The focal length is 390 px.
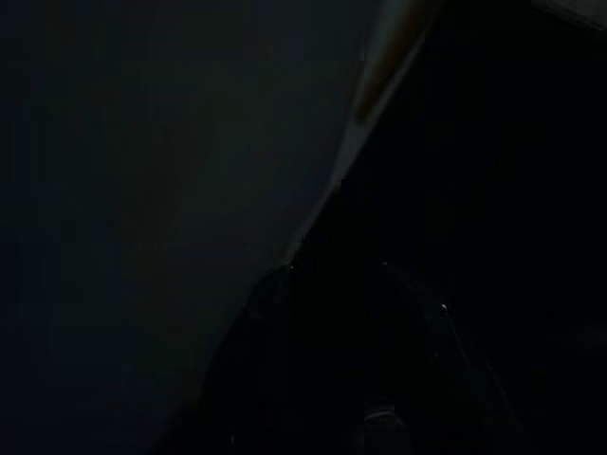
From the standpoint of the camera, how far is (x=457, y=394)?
2.67 inches

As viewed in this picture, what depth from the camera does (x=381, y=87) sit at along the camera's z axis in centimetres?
67.7

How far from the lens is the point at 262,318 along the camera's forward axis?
8.5 cm

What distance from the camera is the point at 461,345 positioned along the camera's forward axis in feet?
0.241

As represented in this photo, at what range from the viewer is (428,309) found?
8.1cm

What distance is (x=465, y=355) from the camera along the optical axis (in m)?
0.072

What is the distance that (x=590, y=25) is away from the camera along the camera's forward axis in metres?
0.795

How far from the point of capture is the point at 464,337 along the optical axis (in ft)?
0.249

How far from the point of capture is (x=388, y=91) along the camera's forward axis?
79.0 centimetres
